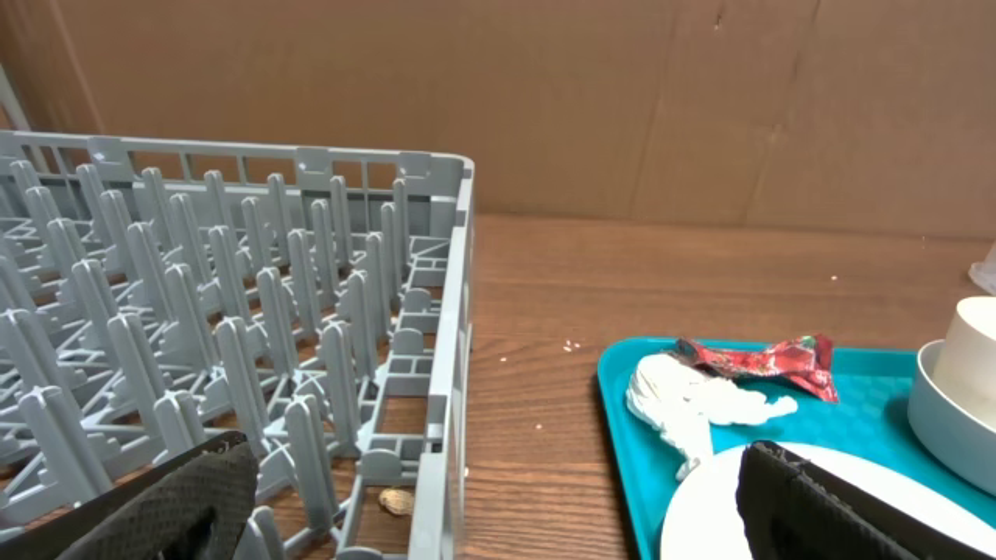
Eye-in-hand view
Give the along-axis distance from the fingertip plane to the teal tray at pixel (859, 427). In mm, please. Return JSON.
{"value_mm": 190}
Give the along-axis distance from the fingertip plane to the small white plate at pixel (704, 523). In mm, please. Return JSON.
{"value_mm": 102}
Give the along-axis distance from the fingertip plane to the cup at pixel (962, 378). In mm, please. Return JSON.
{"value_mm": 167}
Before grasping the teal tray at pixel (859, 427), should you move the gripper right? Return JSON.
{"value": true}
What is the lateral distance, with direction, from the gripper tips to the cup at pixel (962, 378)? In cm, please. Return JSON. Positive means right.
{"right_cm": 27}
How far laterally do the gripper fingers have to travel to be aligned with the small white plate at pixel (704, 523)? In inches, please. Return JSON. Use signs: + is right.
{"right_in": 4}
